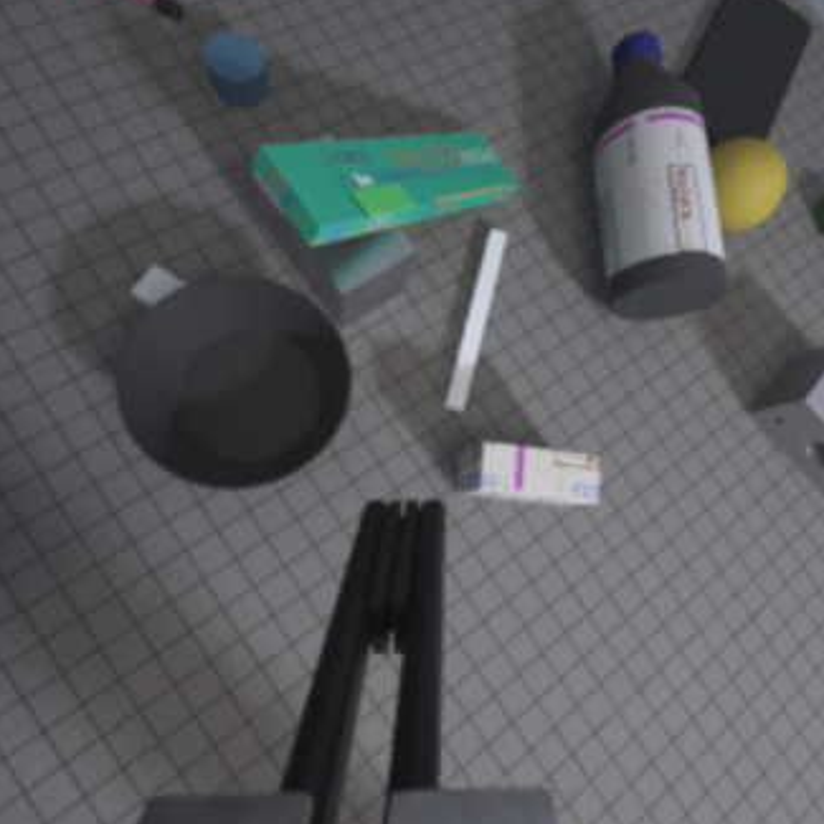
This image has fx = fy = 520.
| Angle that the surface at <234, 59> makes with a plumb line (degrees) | 90 deg |
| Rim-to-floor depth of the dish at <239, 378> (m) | 0.03m |
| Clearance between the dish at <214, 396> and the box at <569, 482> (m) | 0.07m |
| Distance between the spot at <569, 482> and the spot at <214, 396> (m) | 0.18m |
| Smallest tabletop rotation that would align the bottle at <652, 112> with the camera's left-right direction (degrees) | 88 deg |
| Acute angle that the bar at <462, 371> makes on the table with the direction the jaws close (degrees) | 75 deg |
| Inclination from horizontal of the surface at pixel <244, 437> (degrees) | 0 deg |
